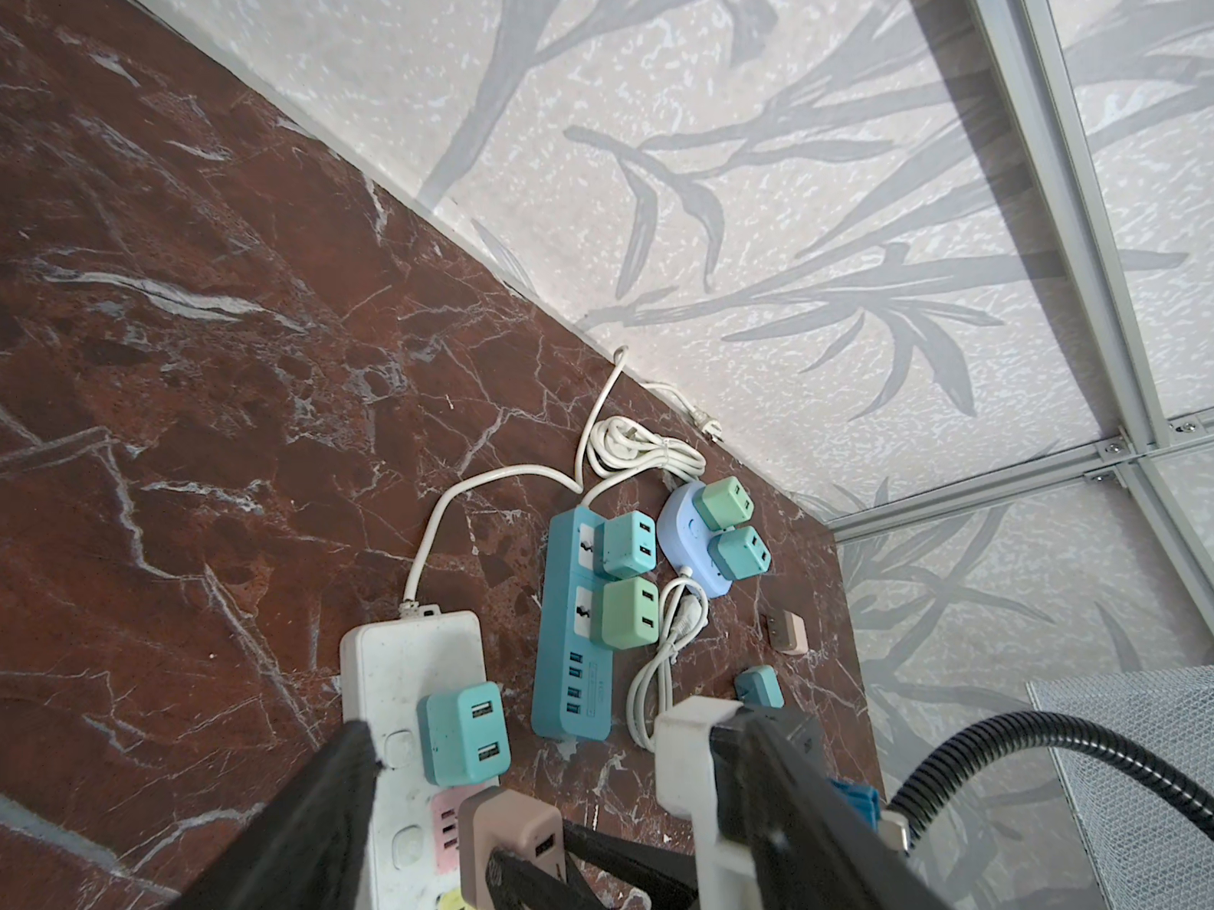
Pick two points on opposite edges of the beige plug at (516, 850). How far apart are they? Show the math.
True size ≈ 4.7 cm
Edge pixels: (460, 853), (563, 849)
Apparent size = √((563 − 460)² + (853 − 849)²) = 103 px
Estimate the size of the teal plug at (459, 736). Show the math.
True size ≈ 4.6 cm
Edge pixels: (421, 743), (505, 728)
Apparent size = √((505 − 421)² + (743 − 728)²) = 85 px
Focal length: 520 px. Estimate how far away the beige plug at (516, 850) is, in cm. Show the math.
Distance = focal length × true size / apparent size = 520 × 4.7 / 103 = 23.7 cm
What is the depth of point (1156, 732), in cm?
53.0
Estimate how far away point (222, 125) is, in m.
0.36
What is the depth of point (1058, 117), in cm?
35.9
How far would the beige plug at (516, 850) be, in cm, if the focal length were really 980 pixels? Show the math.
Distance = focal length × true size / apparent size = 980 × 4.7 / 103 = 44.7 cm
